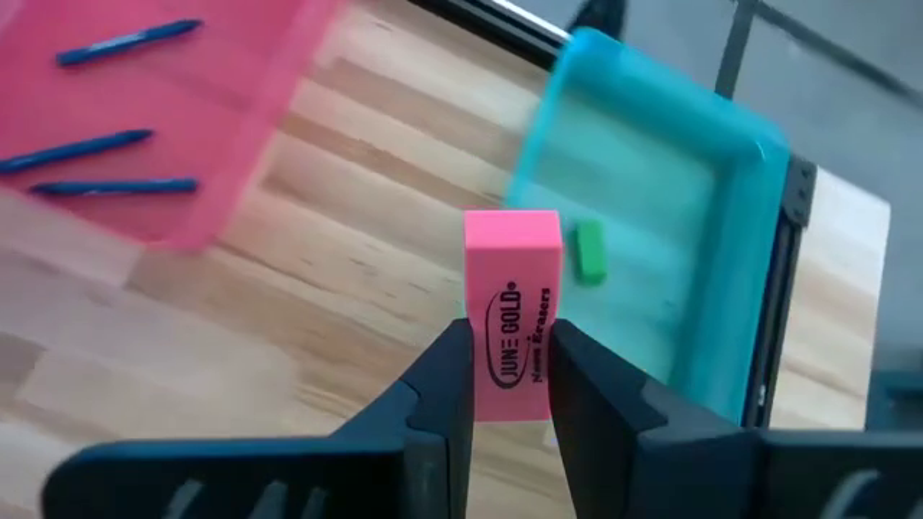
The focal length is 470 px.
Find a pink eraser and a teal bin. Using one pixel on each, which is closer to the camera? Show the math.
Pink eraser: pixel (514, 244), depth ≈ 9.5 cm
Teal bin: pixel (652, 159), depth ≈ 39.6 cm
Depths: 9.5 < 39.6
Answer: pink eraser
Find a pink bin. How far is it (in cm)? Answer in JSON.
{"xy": [199, 87], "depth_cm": 31.4}
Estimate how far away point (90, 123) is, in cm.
29.4
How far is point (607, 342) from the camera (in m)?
0.357
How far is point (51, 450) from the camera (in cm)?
26.0
